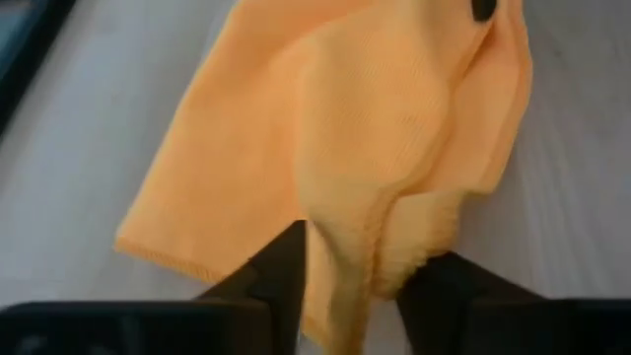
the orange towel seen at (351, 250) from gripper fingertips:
16 mm
